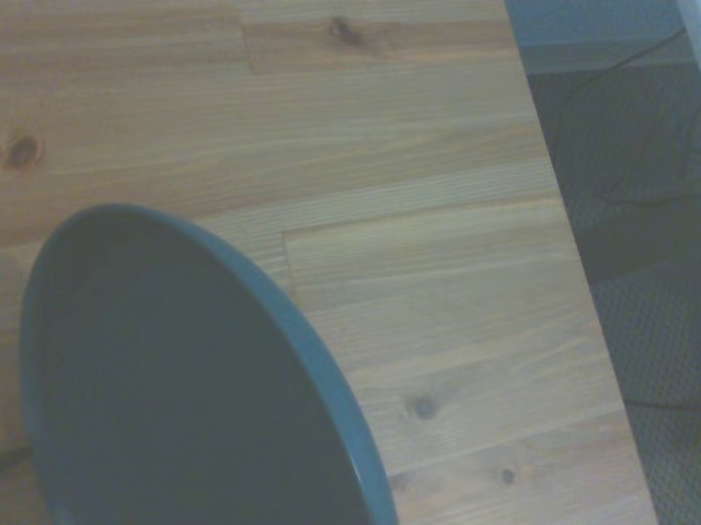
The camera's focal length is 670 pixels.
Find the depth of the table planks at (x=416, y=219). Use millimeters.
Around 395 mm.
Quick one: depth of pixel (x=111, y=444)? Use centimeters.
Around 27.9 cm.
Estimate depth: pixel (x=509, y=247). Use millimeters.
Around 407 mm.
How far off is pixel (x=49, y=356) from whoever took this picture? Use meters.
Around 0.285 m.
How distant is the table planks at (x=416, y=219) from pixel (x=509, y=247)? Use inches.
Around 2.4 in.
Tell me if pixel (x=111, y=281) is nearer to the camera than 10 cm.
No.
